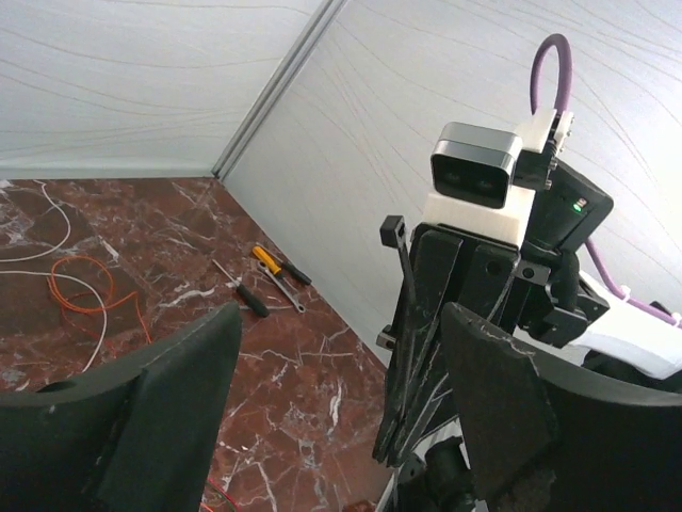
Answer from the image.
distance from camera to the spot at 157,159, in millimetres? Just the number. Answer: 841
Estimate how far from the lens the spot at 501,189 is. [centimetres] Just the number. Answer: 20.9
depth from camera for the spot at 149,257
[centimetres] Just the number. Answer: 66.1
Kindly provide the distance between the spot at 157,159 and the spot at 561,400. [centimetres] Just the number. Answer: 90.3
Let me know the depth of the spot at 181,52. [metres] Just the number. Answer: 0.676
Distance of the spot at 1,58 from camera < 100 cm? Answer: Yes.
